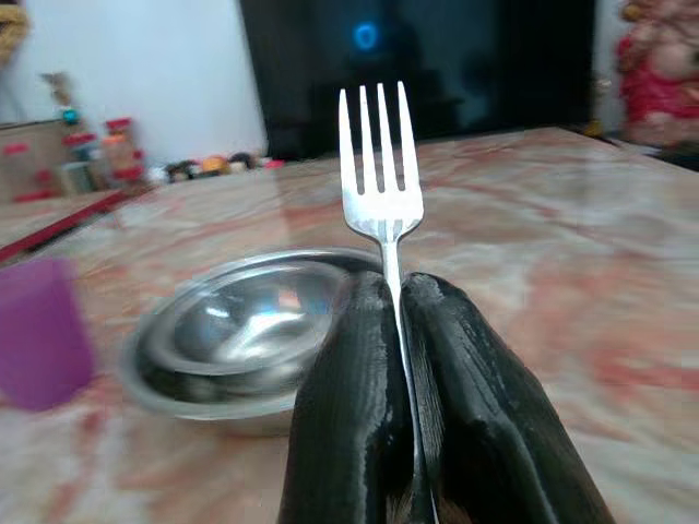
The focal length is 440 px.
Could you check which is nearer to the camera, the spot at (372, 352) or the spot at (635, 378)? spot at (372, 352)
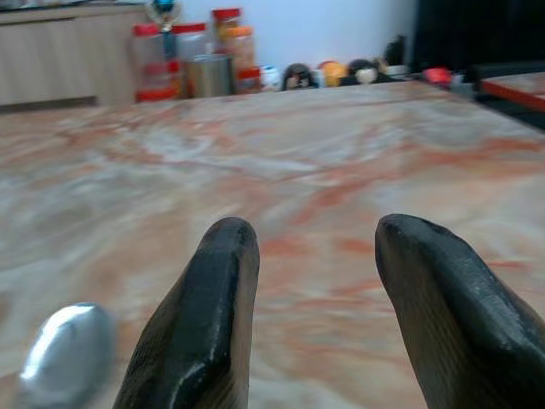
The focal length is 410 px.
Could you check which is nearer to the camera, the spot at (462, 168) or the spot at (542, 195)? spot at (542, 195)
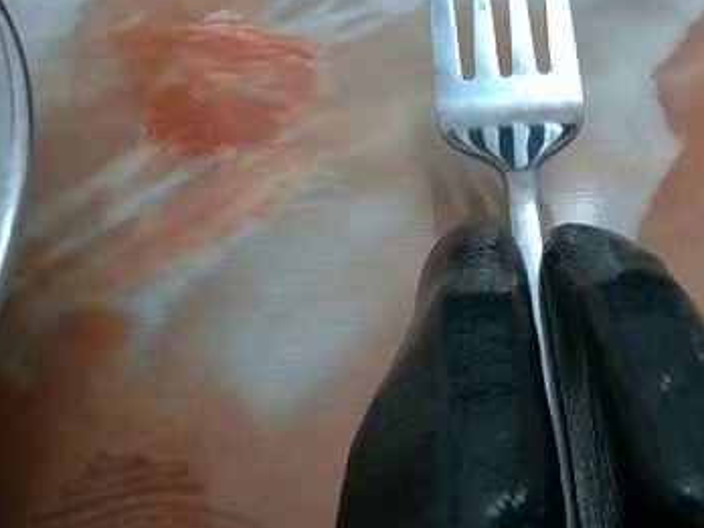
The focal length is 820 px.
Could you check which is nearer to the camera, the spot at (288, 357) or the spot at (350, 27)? spot at (288, 357)
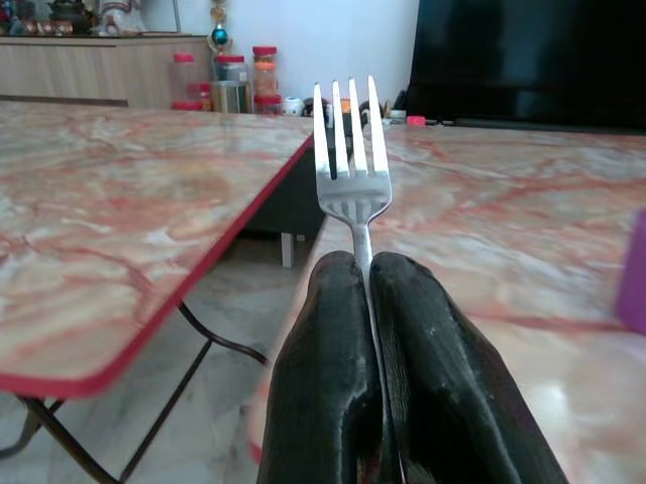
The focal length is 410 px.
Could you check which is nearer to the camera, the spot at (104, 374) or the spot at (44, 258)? spot at (104, 374)
